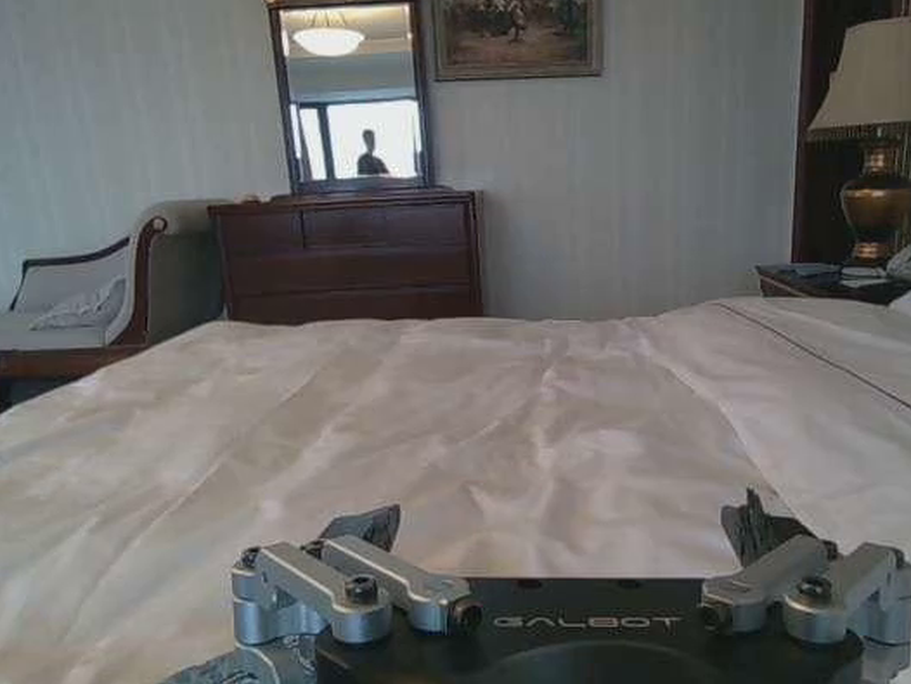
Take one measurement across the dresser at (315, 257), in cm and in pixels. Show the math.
True span ~ 113.5 cm
Opposite edges: (222, 261), (478, 251)
Span in pixels = sqrt((478 - 222)**2 + (261 - 251)**2) = 256 px
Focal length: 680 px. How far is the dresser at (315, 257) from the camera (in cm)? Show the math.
Depth = focal length * true span / span in pixels = 680 * 113.5 / 256 = 301.5 cm
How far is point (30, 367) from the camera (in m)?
1.597
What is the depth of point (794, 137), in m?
3.316
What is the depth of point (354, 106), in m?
3.248
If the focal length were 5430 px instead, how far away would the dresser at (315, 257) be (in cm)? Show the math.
Depth = focal length * true span / span in pixels = 5430 * 113.5 / 256 = 2407.4 cm
